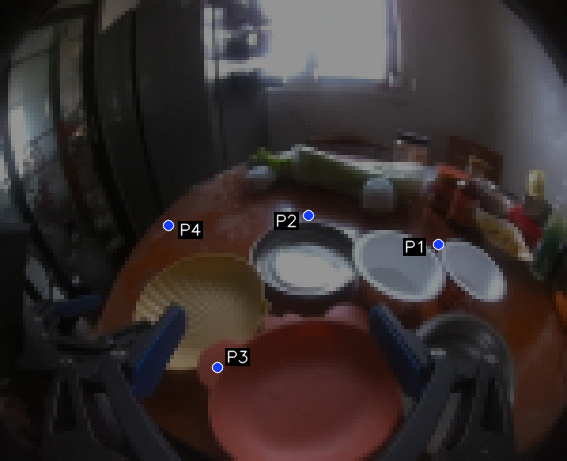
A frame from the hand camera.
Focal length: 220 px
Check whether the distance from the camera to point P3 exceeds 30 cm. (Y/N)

N.

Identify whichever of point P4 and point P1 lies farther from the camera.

point P4

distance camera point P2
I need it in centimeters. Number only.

38.4

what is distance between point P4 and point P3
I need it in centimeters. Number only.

30.6

